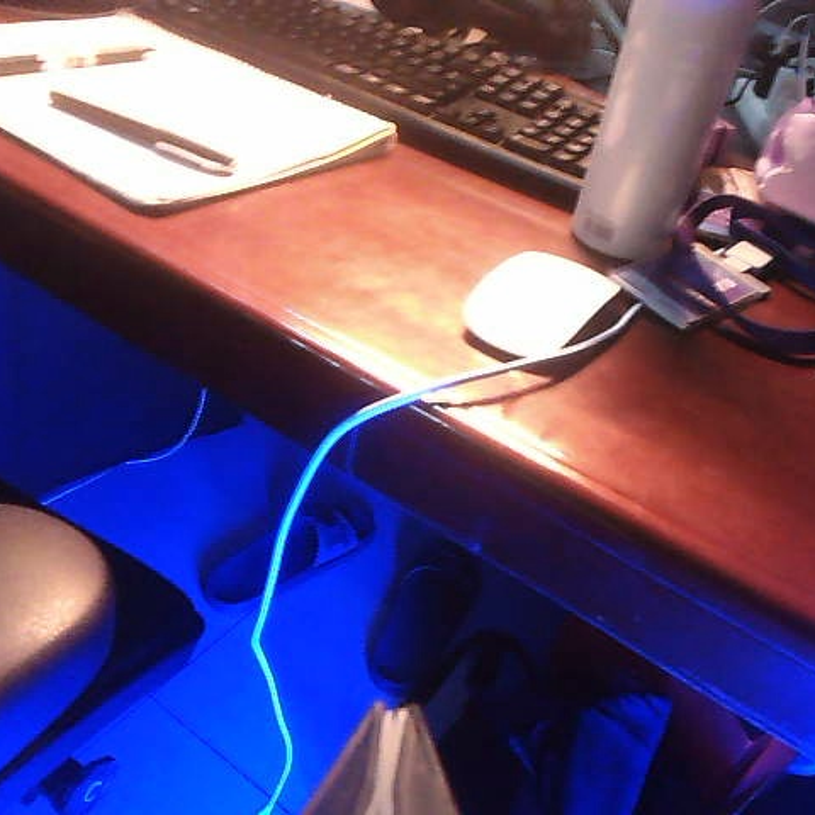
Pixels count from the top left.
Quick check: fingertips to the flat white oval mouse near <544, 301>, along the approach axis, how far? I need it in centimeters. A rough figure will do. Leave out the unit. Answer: 32
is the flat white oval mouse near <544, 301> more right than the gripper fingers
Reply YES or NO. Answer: YES.
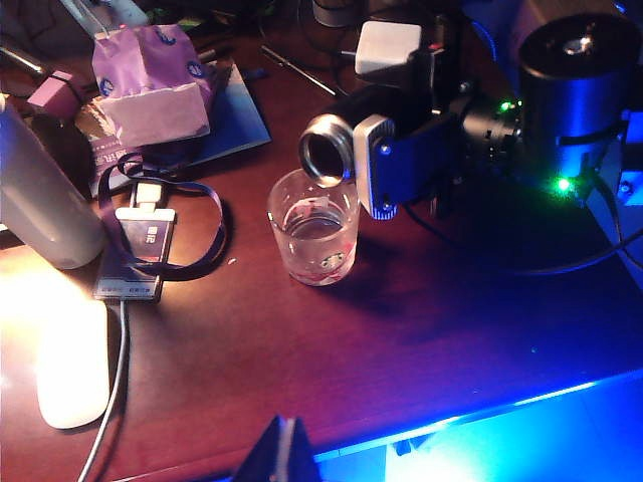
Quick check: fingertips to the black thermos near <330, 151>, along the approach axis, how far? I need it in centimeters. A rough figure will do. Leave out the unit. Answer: 26
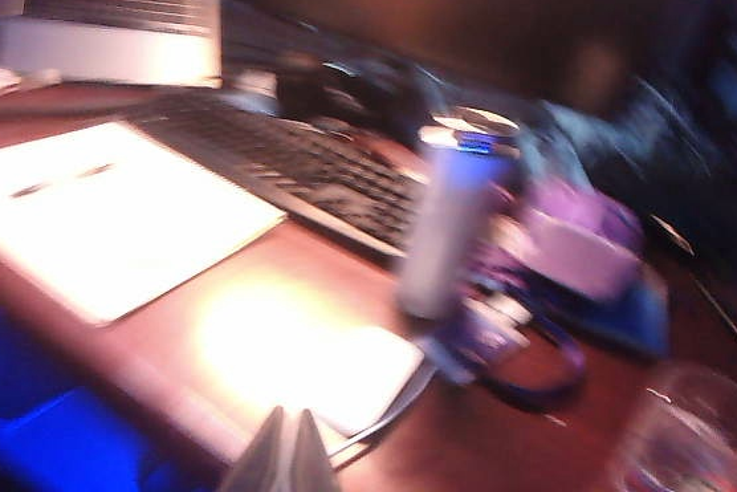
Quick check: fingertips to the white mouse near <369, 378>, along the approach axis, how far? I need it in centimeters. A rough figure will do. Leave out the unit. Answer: 28
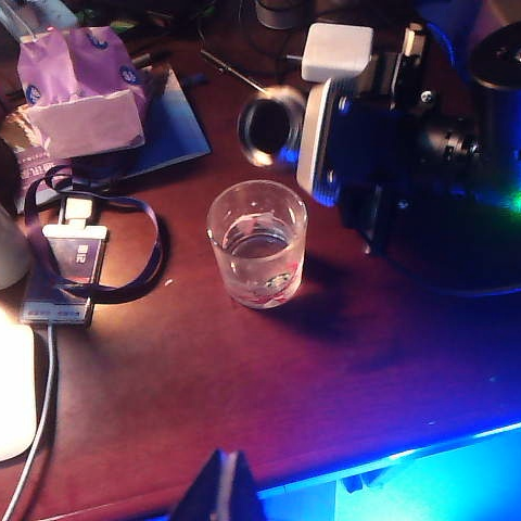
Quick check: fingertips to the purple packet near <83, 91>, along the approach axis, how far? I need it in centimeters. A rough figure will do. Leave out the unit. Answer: 41
